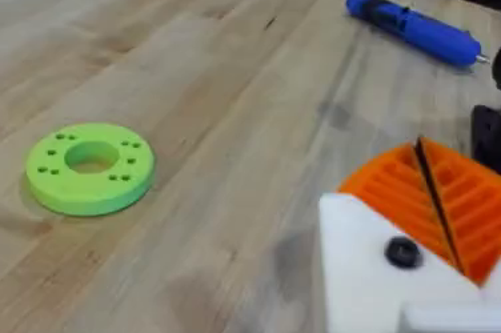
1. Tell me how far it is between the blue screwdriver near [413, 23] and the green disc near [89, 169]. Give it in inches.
18.2 inches.
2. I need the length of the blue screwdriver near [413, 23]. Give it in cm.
20.9 centimetres.
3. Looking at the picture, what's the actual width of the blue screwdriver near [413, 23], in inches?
1.7 inches.
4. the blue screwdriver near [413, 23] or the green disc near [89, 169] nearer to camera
The green disc.
